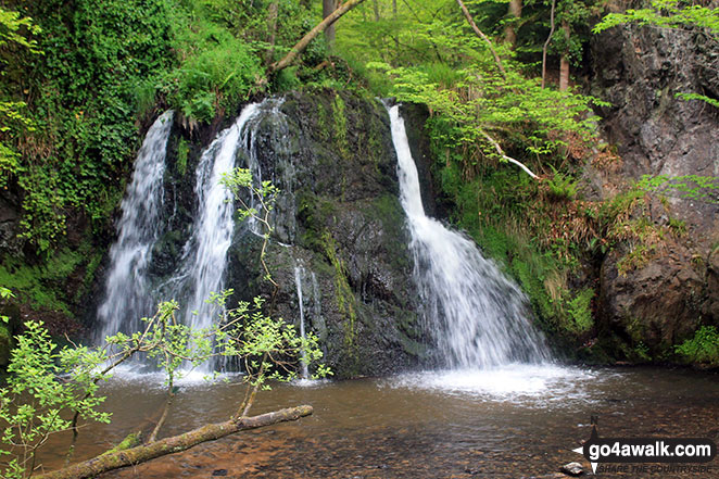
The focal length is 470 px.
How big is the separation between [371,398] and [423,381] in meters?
1.05

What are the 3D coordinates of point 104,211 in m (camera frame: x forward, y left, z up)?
(8.13, 4.41, 0.49)

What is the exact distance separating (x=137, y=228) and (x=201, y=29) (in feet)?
15.7

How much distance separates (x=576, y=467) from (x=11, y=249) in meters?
8.11

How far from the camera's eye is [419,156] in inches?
373

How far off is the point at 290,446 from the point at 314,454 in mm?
266

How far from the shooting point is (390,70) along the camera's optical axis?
889 cm

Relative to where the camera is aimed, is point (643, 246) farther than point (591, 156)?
No

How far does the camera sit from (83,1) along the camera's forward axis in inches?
322

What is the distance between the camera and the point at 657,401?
519cm

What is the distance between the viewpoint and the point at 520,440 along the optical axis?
13.2 feet

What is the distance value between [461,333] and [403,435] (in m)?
3.42

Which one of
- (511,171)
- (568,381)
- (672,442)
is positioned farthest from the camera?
(511,171)

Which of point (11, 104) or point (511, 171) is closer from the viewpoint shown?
point (11, 104)

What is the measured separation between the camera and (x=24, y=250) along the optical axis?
7.43 m

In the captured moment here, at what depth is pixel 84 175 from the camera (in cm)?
802

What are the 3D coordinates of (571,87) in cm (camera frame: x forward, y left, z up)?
(1023, -463, 331)

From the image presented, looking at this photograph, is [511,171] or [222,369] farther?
[511,171]

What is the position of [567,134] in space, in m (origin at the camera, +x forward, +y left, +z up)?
(9.45, -4.18, 2.12)

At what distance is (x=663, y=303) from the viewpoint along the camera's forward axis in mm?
7238

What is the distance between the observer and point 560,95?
8.16 meters

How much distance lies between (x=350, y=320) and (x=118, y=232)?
4.40m

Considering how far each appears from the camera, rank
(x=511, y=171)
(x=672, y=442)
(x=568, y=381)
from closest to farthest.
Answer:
(x=672, y=442) < (x=568, y=381) < (x=511, y=171)
